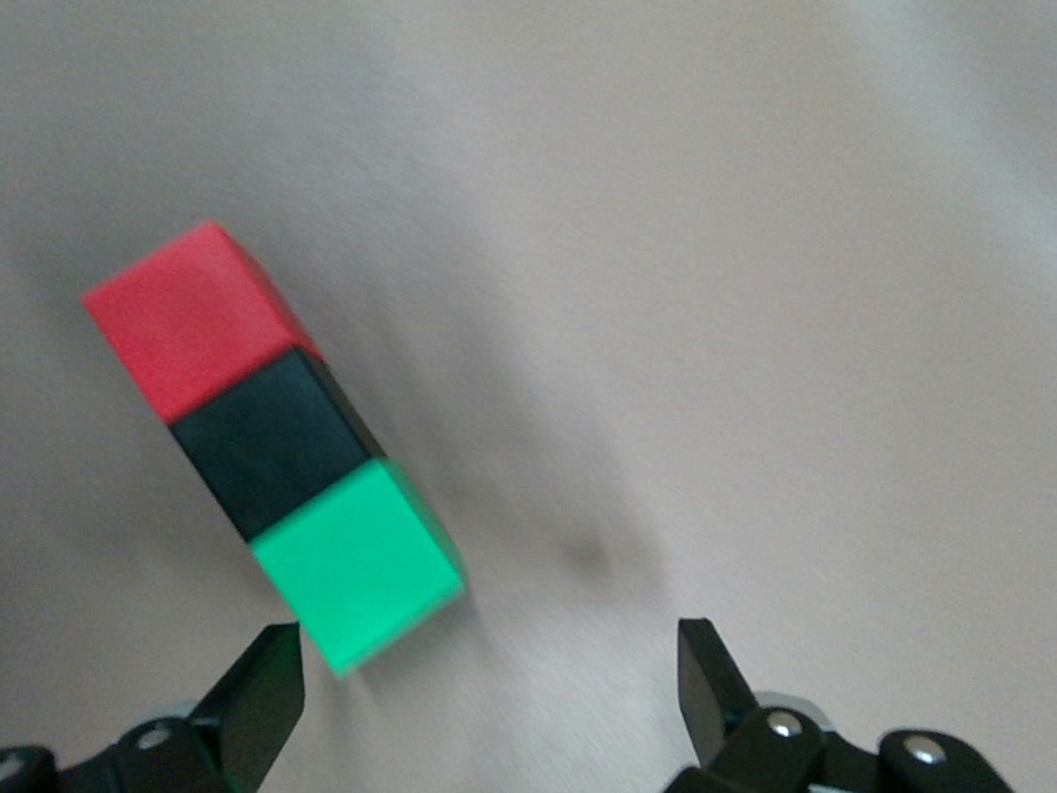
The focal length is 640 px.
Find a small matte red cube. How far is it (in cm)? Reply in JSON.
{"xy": [192, 318], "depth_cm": 14.4}
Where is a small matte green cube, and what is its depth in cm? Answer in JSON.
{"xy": [360, 560], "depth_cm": 14.2}
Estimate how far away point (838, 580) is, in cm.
19.5
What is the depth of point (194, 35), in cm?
19.0
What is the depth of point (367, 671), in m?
0.178
